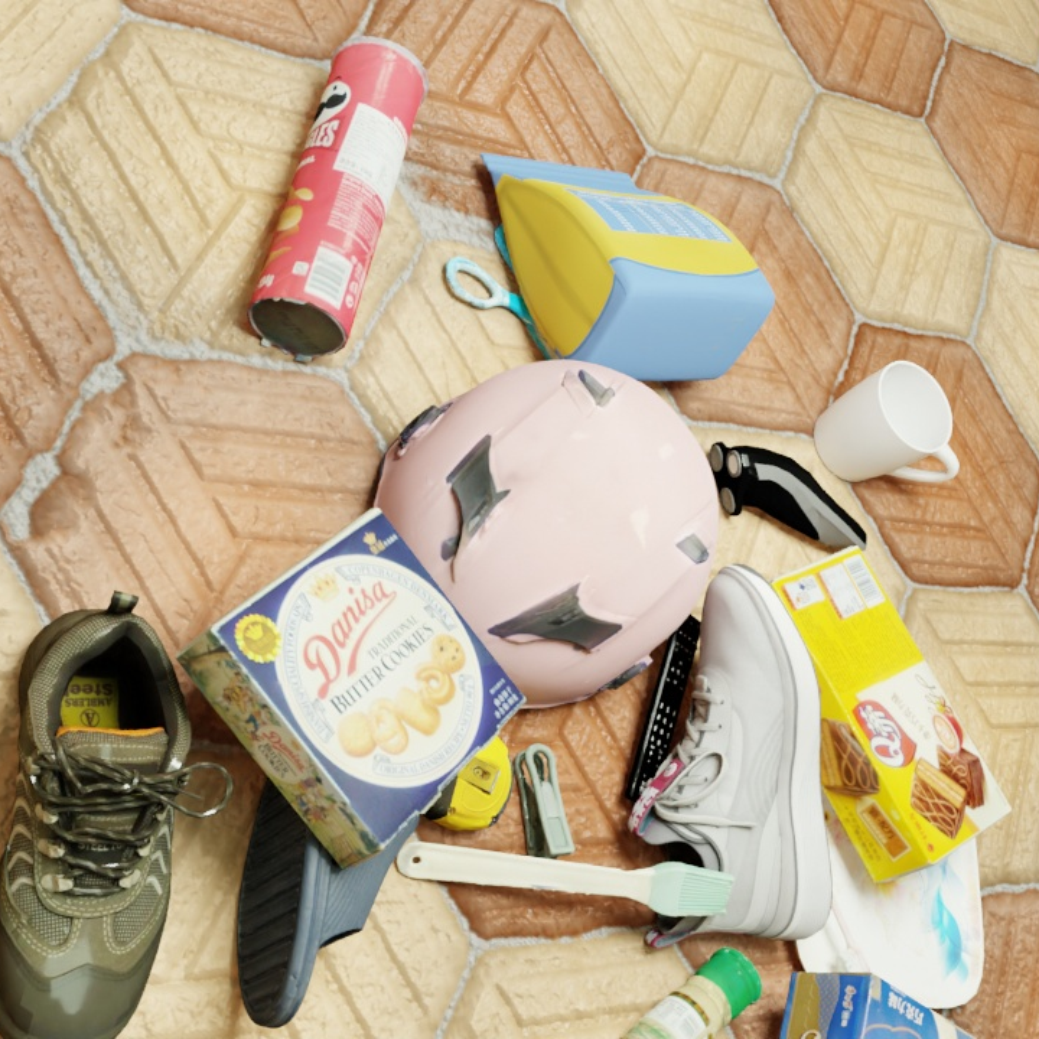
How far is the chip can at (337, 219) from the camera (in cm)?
91.2
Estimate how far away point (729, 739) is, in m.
0.85
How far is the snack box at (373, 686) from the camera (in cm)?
72.0
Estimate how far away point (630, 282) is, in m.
0.96
